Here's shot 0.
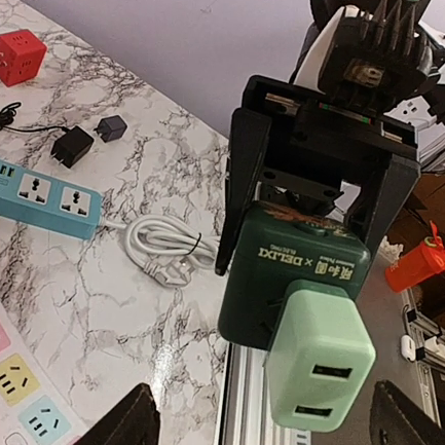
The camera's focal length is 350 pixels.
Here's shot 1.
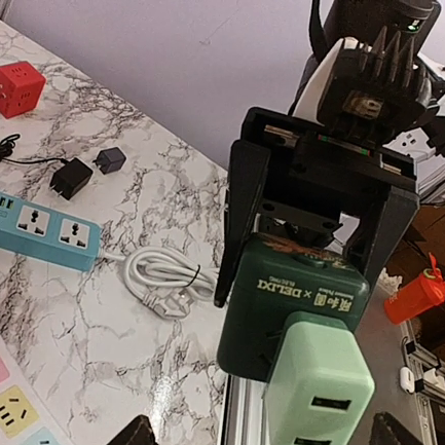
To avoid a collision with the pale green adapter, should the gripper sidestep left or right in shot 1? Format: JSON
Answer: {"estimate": "left"}
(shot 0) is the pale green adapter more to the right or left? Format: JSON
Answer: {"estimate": "right"}
